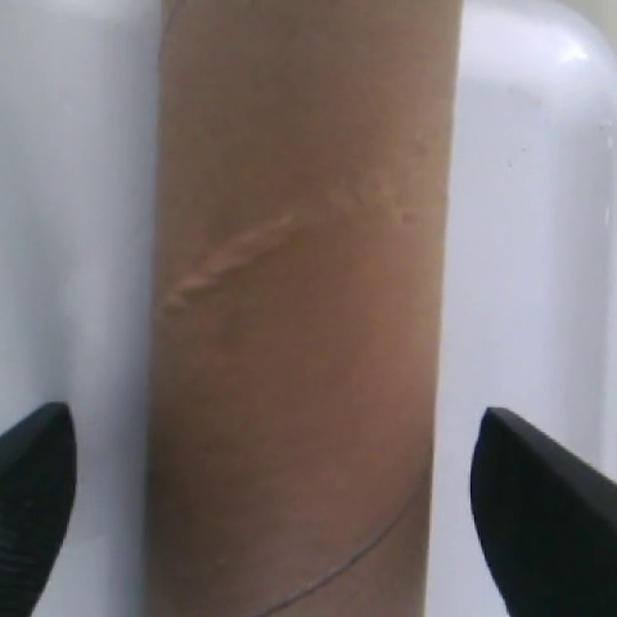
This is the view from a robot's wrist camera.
Input: Please say whether the tray located at x=5, y=193 lies to the right of the robot's hand. Write 1 for yes and 0 for no.
Output: 0
Input: Tool tip moves 3 centimetres along its heading. Still short of the tray located at x=5, y=193 afterwards? Write 1 for yes and 0 for no.
Output: 0
Input: What translation, sideways and vertical only, points the jaws at the empty cardboard tube located at x=300, y=257 (centimetres)?
Output: Right 0.3 centimetres and up 4.4 centimetres
Input: How far vertically does the tray located at x=5, y=193 sit from the gripper's forward line, in the gripper's own frame (centimetres)?
Output: Up 4.6 centimetres
